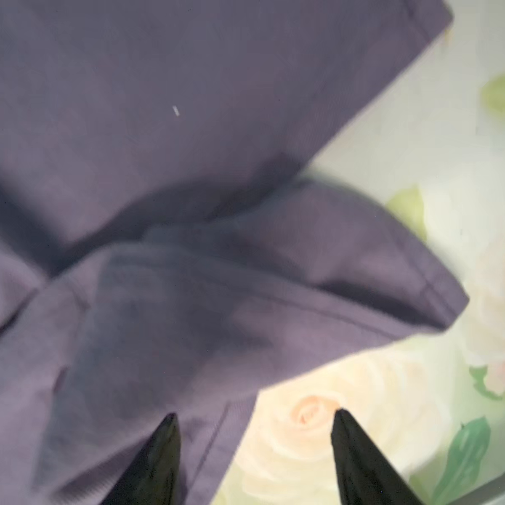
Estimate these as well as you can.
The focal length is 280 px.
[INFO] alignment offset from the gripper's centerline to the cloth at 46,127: Left 10 cm; up 8 cm.
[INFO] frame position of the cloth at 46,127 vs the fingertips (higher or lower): Higher.
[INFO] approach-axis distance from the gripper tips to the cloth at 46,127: 10 cm.
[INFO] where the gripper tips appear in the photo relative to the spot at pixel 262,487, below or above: Above.
